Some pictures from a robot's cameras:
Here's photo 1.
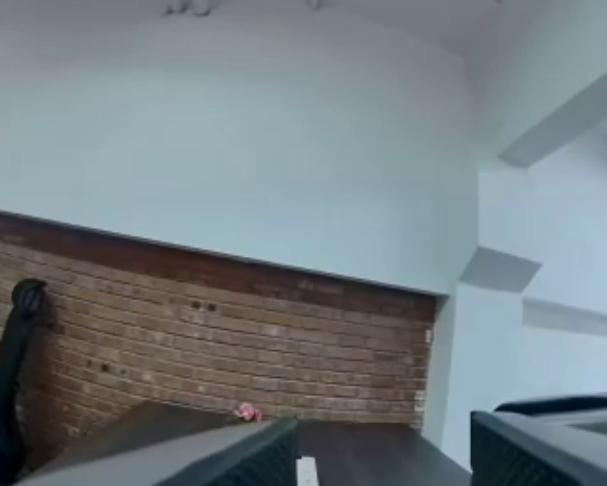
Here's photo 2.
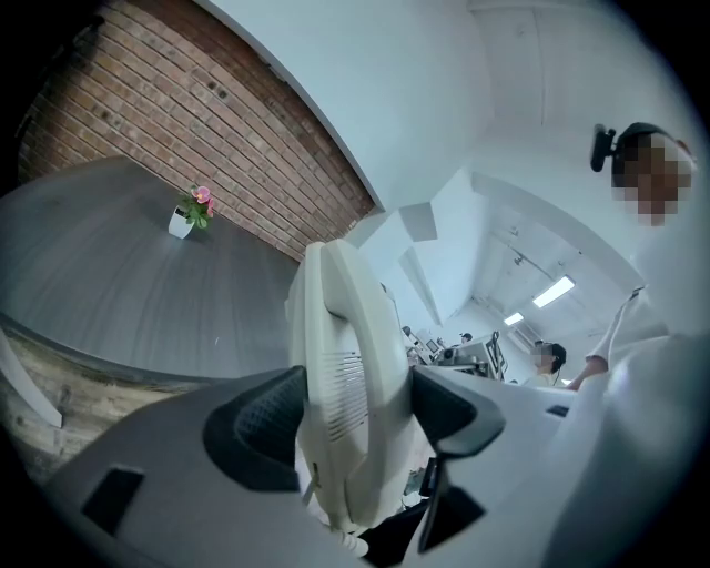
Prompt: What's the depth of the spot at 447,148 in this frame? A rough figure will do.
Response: 3 feet

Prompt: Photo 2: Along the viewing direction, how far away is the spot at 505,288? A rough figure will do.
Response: 11 feet

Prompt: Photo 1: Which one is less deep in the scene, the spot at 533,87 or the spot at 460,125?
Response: the spot at 533,87

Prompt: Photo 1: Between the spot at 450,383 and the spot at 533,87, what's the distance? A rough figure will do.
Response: 5 feet

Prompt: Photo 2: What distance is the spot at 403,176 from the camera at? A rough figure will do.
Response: 3 feet

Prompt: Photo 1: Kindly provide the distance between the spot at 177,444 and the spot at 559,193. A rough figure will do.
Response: 7 feet

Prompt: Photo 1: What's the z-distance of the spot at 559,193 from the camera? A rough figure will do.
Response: 5 feet

